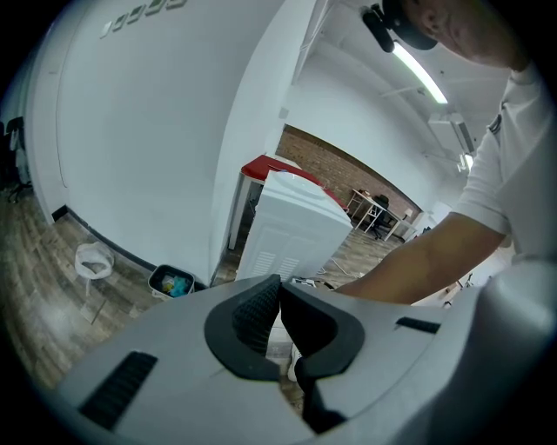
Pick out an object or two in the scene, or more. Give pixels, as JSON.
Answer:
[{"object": "ceiling strip light", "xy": [419, 65]}]

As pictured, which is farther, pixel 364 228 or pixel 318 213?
pixel 364 228

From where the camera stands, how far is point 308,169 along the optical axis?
109.83 inches

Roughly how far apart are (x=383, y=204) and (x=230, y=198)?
11.899ft

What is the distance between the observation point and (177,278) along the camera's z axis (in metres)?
0.619

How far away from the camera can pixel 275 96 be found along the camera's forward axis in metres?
0.902

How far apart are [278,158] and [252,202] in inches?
38.27

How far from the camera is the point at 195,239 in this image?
0.533 metres

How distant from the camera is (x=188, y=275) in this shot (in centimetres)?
64.4

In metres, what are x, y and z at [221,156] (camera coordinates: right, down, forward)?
(-0.183, -0.202, 0.377)

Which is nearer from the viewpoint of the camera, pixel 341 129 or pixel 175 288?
pixel 175 288

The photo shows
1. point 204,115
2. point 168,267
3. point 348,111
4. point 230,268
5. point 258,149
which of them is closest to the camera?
point 204,115

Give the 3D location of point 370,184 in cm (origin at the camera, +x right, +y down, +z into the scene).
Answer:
(230.1, -87.1, 287.4)

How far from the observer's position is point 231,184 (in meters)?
0.648

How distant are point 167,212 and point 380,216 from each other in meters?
3.944

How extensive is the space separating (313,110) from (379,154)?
1.787 m

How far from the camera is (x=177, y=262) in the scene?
63.0 centimetres

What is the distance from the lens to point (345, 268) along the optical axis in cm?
156.4
